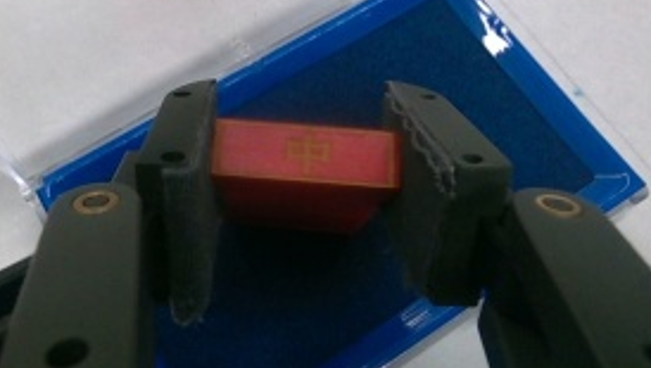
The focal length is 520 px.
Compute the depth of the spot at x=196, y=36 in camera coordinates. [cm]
15.8 centimetres
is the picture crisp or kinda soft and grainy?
kinda soft and grainy
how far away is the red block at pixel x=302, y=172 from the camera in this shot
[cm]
8.9 centimetres
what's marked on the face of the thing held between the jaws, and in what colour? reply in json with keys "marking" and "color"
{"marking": "中", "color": "gold"}
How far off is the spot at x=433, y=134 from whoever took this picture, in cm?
8.8 centimetres
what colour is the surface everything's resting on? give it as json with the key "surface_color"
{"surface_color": "white"}
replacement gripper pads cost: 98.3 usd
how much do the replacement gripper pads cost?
98.3 usd
